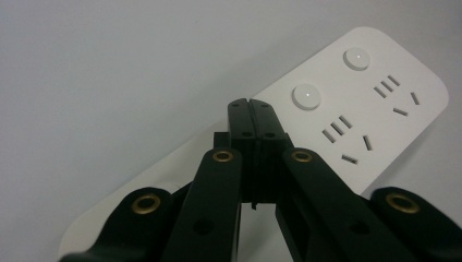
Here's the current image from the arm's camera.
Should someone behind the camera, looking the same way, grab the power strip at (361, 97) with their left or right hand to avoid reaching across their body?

right

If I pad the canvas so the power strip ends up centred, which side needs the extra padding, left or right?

right

